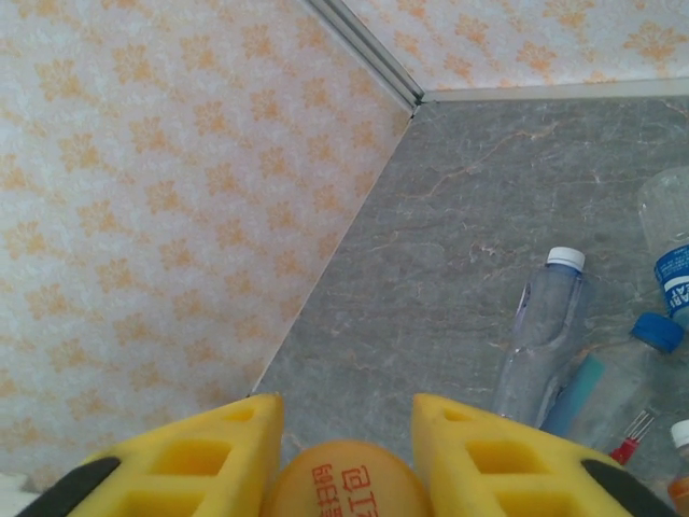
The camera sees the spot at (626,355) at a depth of 347 millimetres.
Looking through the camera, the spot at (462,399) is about 456 millimetres away.
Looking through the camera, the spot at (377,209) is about 716 millimetres away.
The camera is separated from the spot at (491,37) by 565 millimetres.
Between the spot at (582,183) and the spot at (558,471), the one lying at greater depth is the spot at (582,183).
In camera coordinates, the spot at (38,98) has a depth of 537 millimetres.
